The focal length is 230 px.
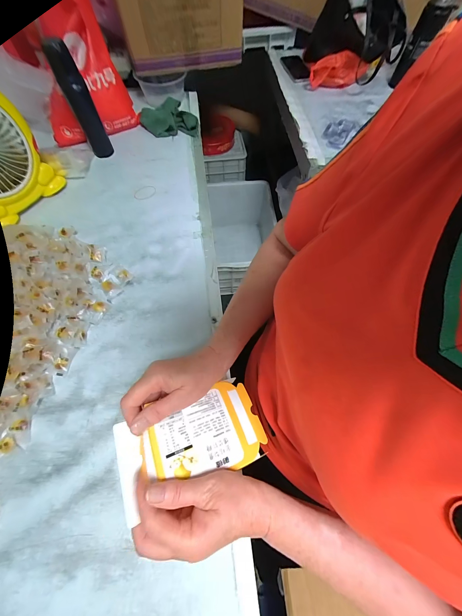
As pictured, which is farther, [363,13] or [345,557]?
[363,13]

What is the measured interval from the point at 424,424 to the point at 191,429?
229 millimetres

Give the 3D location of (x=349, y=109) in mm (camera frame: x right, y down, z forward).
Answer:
(382, -638, 755)

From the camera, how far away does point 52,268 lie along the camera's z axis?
478 mm

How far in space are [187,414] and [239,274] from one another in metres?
0.82

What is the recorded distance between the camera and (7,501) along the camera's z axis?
33.4 centimetres

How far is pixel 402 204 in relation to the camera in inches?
6.00

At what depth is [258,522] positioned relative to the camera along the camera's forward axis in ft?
0.75

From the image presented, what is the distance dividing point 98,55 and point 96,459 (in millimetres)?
900

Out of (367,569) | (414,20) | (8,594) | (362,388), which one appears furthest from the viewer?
(414,20)

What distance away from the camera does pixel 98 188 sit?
0.59 meters

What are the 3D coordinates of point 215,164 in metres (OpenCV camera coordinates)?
(-0.084, -0.761, 1.242)

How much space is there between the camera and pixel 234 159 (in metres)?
1.26

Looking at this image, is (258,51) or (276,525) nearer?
(276,525)

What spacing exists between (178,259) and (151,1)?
23.39 inches

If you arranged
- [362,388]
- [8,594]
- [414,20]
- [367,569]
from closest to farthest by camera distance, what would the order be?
[362,388] < [367,569] < [8,594] < [414,20]

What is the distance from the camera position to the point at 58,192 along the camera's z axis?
583 millimetres

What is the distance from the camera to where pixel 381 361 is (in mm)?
161

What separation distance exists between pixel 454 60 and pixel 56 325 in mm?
563

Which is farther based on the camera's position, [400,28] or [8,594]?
[400,28]

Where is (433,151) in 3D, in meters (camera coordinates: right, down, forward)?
(0.120, -0.093, 0.139)

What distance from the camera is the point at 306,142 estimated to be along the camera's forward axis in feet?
2.22

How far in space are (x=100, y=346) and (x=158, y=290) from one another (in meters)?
0.15
